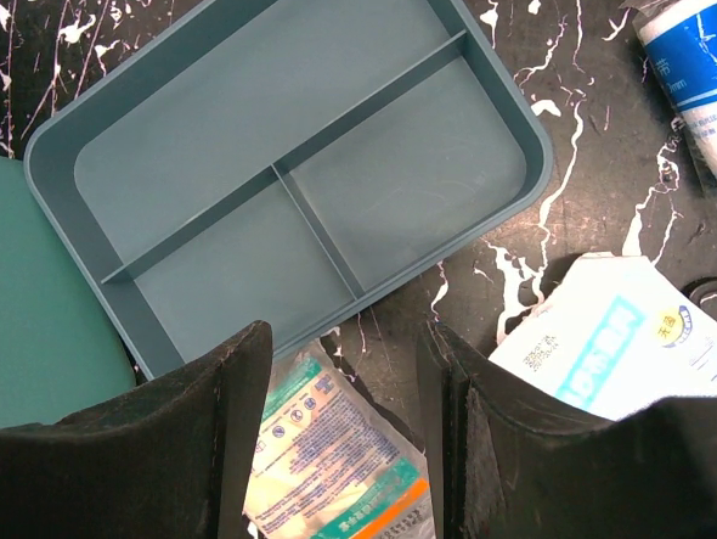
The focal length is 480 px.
[request] Is pixel (645, 295) less than 10 cm from the camera?
A) No
B) Yes
[reply] A
[request] Depth reading at pixel (73, 144)?
A) 25 cm
B) 38 cm
[reply] A
[request] how far pixel (136, 132) from pixel (99, 349)
A) 26 cm
B) 11 cm
C) 39 cm
D) 17 cm
[reply] B
[request] Estimate the camera's range to pixel (46, 76).
A) 248 cm
B) 55 cm
C) 26 cm
D) 117 cm
[reply] C
[request] Is pixel (201, 9) at less than 13 cm from the camera?
A) No
B) Yes
[reply] A
[request] Tell me the distance from the viewpoint to pixel (136, 132).
A) 25 cm
B) 55 cm
[reply] A
[request] Could you estimate how far pixel (99, 349) is from the camera?
A) 22 cm
B) 12 cm
C) 7 cm
D) 40 cm
[reply] A
